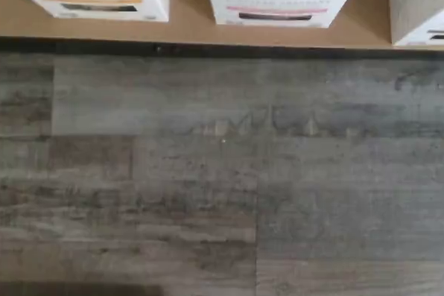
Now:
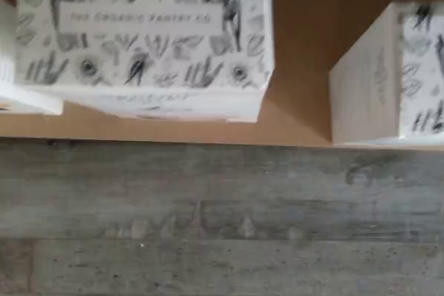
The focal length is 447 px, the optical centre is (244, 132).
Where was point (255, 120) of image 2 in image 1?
[328, 25]
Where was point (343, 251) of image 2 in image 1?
[392, 146]
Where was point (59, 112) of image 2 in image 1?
[167, 19]
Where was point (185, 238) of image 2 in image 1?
[259, 135]
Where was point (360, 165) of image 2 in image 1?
[407, 75]
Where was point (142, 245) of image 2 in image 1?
[224, 141]
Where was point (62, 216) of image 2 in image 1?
[157, 117]
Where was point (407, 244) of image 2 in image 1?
out of view
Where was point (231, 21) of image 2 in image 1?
out of view
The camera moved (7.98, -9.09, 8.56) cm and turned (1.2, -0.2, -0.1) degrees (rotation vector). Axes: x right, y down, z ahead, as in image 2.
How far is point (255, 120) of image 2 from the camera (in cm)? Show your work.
Same point in image 1: (328, 25)
Lens distortion: small
Corrected for the turn = (328, 25) rotated by (-1.2, 0.2, 0.1) degrees = (329, 35)
Disparity in y = 35 − 120 = -85 px
Pixels from centre = 35 − 132 = -97 px
Depth = (focal length × move down − pixels from centre × move ahead) / disparity = (447 × (-9.09) − (-97) × 8.56) / (-85) = (-4063.23 − (-830.32)) / (-85) = -3232.91 / (-85) = 38.0 cm
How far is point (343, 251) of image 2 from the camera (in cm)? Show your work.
Same point in image 1: (392, 146)
Lens distortion: small
Corrected for the turn = (392, 146) rotated by (-1.2, 0.2, 0.1) degrees = (394, 156)
Disparity in y = 156 − 251 = -95 px
Pixels from centre = 156 − 132 = 24 px
Depth = (focal length × move down − pixels from centre × move ahead) / disparity = (447 × (-9.09) − 24 × 8.56) / (-95) = (-4063.23 − 205.44) / (-95) = -4268.67 / (-95) = 44.9 cm
